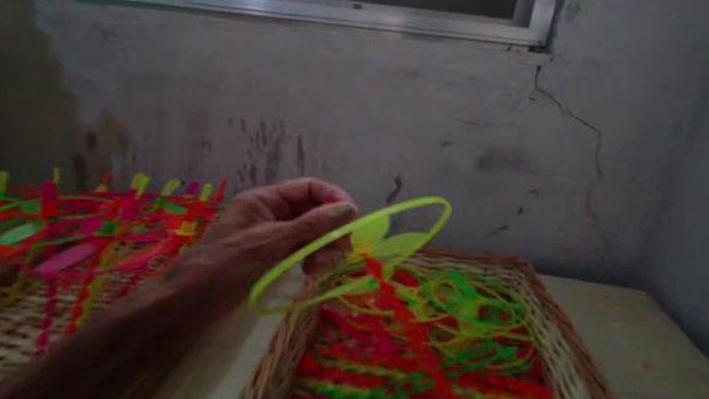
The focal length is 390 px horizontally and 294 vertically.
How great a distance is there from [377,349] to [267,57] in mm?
585

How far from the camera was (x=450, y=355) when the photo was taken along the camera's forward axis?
0.488 m

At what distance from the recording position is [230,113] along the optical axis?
703mm

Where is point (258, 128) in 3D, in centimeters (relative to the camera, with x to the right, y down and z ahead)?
(-17.5, -17.6, 71.3)

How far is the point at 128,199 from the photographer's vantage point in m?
0.571

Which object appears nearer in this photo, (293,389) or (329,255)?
(329,255)

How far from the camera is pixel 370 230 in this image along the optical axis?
242mm

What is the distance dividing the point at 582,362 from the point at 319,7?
2.577 ft

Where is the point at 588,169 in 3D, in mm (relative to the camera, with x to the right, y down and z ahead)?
(432, -68, 668)

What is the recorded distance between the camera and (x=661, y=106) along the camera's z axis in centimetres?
57.0

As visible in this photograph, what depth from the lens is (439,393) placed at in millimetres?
448

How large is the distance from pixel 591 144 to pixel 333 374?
0.594m

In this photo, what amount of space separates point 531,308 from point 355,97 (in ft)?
1.633

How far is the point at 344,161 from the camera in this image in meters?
0.720

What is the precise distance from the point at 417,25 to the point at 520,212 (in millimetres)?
500

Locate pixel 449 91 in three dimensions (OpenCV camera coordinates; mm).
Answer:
(163, -246, 618)

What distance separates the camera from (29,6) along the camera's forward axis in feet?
2.077

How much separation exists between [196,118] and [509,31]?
61.2 cm

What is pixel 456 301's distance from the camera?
0.554 meters
